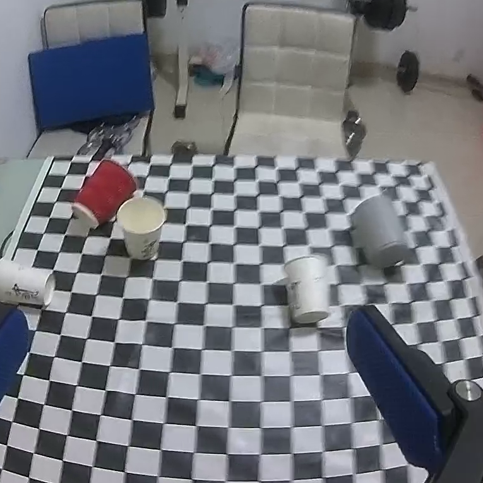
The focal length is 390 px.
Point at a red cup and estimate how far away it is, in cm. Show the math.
Location: (106, 189)
Opposite edges: (90, 213), (125, 167)
Size in the image = √((125 - 90)² + (213 - 167)²) = 58 px
Actual size ≈ 11.0 cm
Distance = focal length × actual size / size in the image = 390 × 11.0 / 58 = 74.0 cm
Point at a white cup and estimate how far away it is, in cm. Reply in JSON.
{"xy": [307, 288], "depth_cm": 56.7}
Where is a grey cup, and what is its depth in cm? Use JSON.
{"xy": [377, 230], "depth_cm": 61.7}
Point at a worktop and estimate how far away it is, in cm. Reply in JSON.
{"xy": [184, 398], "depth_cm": 51.4}
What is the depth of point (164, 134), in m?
2.117
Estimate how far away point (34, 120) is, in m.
1.429
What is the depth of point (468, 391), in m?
0.066
